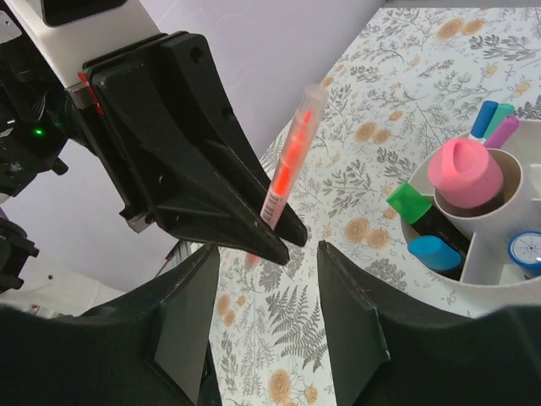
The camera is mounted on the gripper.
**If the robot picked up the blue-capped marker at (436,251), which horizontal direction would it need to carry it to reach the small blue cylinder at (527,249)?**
right

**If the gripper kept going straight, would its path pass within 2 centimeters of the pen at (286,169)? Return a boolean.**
false

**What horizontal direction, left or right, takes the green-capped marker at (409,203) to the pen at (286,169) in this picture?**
left

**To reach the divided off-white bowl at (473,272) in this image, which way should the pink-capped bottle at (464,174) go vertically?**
down

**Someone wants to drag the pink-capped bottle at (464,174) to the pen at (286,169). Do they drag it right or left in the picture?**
left

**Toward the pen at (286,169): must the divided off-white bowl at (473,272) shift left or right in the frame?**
left

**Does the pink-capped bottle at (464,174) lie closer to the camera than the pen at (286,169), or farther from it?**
farther

